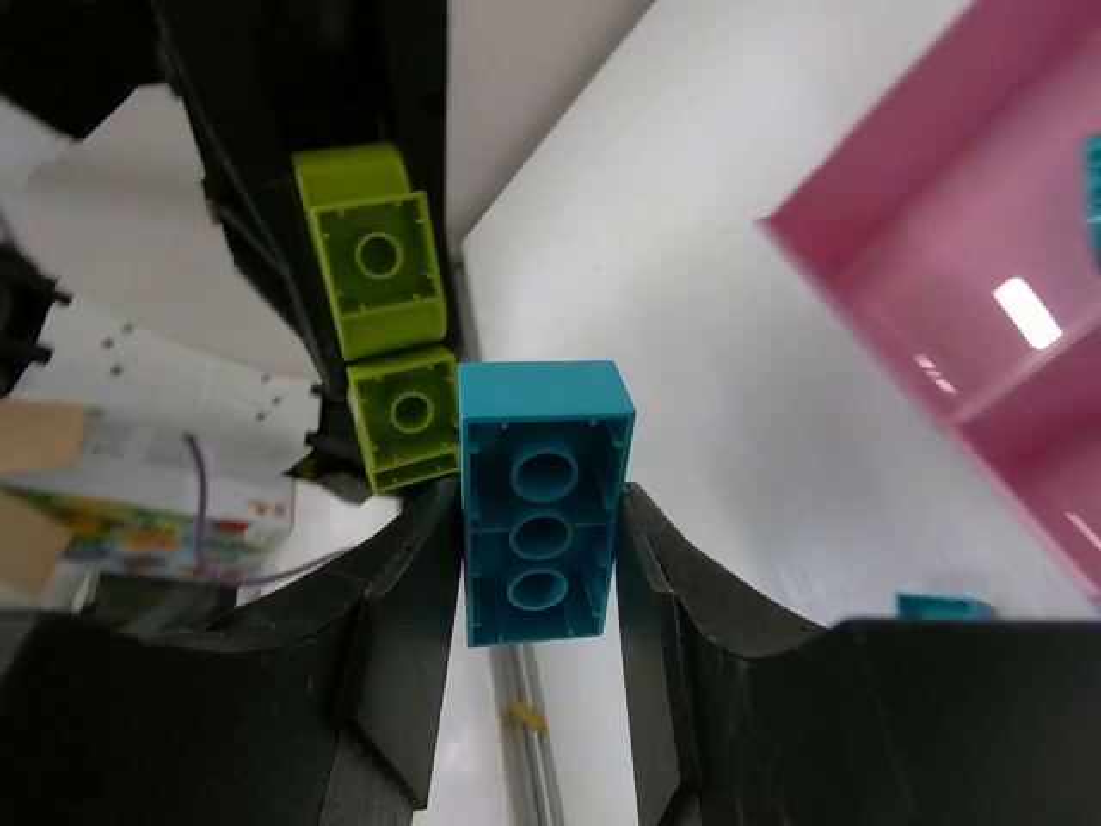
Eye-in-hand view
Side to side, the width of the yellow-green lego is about 33 mm.
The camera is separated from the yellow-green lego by 196 mm.
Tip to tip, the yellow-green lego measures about 64 mm.
